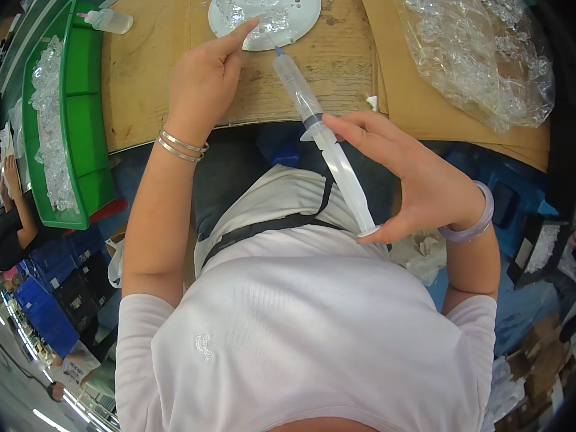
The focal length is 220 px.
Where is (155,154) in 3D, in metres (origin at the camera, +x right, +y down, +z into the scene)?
(-0.128, -0.060, 0.182)

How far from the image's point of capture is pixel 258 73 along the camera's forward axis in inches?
8.27

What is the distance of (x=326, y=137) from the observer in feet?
0.58

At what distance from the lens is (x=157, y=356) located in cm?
12.4

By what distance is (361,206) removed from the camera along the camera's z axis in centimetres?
17.5

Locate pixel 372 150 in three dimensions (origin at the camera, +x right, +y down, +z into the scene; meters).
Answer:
(0.063, -0.048, 0.151)

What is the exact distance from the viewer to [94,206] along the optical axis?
241mm

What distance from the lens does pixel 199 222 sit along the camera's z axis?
46.6 centimetres

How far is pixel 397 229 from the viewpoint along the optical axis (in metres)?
0.16

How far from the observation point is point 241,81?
8.48 inches

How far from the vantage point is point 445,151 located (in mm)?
774

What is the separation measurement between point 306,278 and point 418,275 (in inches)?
31.32

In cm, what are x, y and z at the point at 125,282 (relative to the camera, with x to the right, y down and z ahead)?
(-19.4, 8.1, 20.6)
